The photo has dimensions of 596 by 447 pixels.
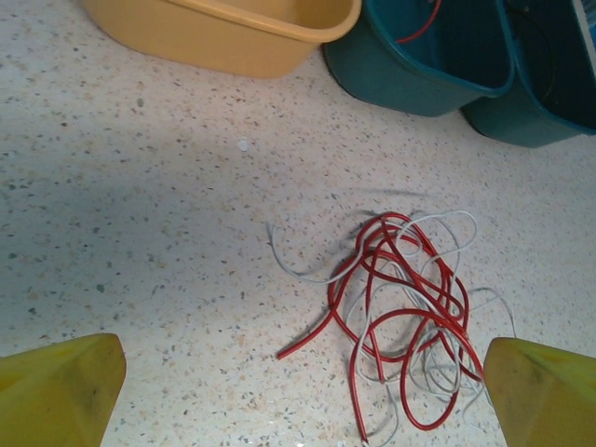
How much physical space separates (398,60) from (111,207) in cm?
19.5

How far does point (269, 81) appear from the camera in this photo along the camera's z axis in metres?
0.26

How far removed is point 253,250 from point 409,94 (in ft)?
0.55

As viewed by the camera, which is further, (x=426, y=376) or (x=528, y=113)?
(x=528, y=113)

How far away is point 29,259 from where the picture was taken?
0.16m

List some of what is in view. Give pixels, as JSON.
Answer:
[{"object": "separate red cable", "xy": [424, 30]}]

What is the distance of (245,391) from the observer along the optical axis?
0.20m

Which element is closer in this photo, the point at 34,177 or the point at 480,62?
the point at 34,177

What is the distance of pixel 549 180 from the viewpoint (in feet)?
1.39

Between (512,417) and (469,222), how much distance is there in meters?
0.27

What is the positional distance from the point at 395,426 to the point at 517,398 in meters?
0.18

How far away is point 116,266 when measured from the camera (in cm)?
18.0

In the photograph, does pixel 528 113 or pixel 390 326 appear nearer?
pixel 390 326

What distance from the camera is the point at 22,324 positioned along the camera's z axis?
15.7 cm

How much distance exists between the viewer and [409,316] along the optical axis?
0.27 metres

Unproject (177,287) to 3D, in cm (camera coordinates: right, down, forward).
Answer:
(-6.4, 3.4, 19.2)

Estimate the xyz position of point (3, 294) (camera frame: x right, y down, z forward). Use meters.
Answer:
(-0.128, 0.031, 0.156)

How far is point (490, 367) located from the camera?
9.1cm
